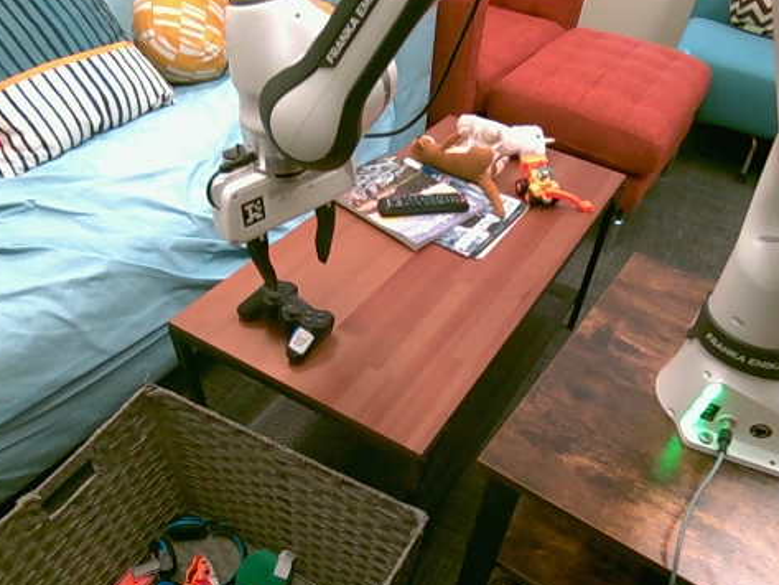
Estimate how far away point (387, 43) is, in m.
0.543
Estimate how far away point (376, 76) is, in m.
0.564
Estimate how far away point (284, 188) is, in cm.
77.6
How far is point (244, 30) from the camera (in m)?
0.635
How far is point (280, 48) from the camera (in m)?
0.648
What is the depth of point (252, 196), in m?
0.748
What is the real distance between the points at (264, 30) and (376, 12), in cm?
16.1
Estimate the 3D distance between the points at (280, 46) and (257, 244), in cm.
23.6
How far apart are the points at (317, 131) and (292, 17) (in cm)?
13.9
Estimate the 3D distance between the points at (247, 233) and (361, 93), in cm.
26.0
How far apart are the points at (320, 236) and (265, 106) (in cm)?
28.7
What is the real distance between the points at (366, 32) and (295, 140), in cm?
11.7
